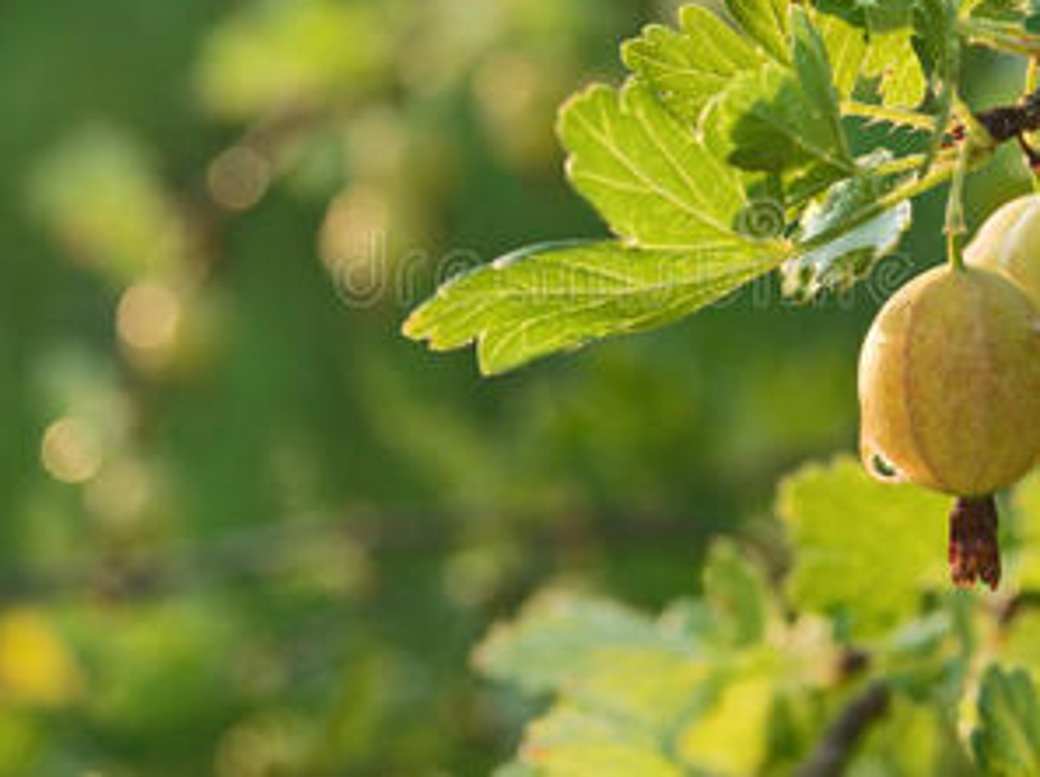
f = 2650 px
(1) distance camera the green veined leaf at x=579, y=295
A rough figure will do.
Solution: Its depth is about 221 mm.
